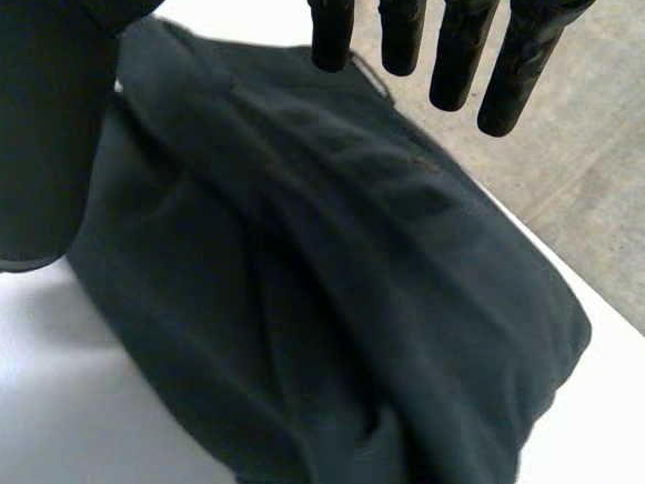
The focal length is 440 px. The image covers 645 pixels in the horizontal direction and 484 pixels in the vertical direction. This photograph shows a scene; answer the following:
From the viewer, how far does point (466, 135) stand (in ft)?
2.430

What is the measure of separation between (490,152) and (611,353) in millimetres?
397

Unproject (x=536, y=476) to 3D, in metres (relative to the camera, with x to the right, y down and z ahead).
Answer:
(0.094, 0.103, 0.194)

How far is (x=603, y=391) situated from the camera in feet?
1.049

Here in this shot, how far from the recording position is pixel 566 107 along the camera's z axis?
2.112ft

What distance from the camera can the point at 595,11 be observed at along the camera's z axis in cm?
61.9

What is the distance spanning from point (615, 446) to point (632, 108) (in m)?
0.514

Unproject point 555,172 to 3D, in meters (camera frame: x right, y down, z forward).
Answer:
(0.348, -0.104, 0.653)

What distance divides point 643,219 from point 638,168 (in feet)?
0.227

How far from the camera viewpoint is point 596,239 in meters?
0.620

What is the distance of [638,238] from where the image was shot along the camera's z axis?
0.589 metres

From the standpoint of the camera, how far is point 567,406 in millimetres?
265

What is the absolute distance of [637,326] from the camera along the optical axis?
589mm

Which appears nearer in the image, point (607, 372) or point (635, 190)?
point (607, 372)

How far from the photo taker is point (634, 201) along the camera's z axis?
0.592m

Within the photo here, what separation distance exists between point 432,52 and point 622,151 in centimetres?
35.3

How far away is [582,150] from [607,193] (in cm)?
7.2

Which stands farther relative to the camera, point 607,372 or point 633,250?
point 633,250

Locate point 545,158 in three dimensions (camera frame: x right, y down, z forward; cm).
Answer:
(33.8, -12.7, 66.2)

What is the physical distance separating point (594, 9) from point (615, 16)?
3.0cm
